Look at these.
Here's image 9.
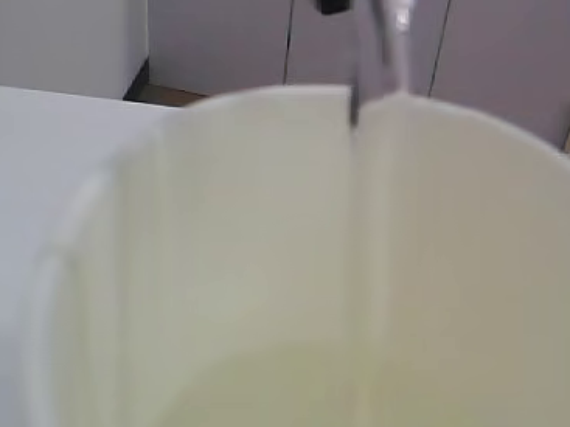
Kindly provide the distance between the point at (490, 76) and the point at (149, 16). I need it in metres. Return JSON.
{"answer_m": 0.96}

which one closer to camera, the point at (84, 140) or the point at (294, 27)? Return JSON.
{"answer": "point at (84, 140)"}

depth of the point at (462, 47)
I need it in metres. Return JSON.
{"answer_m": 2.09}

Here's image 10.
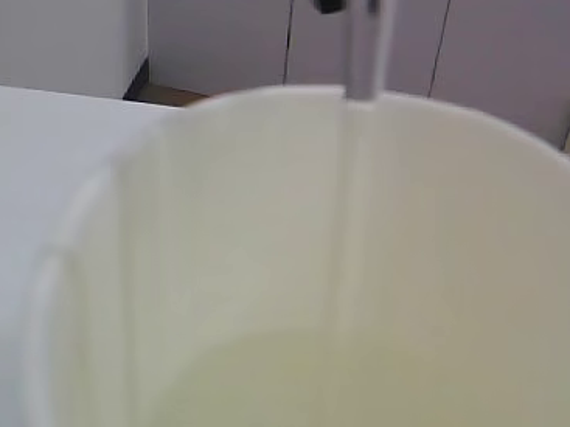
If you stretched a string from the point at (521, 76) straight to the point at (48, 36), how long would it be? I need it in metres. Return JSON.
{"answer_m": 1.33}

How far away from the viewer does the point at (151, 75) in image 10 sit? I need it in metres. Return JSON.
{"answer_m": 2.25}

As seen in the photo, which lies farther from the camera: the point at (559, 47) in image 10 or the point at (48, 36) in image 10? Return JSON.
{"answer": "point at (559, 47) in image 10"}

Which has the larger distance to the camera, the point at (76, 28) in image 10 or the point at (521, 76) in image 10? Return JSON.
{"answer": "point at (521, 76) in image 10"}

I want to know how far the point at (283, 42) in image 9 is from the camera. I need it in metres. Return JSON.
{"answer_m": 2.17}

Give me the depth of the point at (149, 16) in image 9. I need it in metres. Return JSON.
{"answer_m": 2.16}

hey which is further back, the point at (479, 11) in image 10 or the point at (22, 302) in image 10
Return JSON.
{"answer": "point at (479, 11) in image 10"}

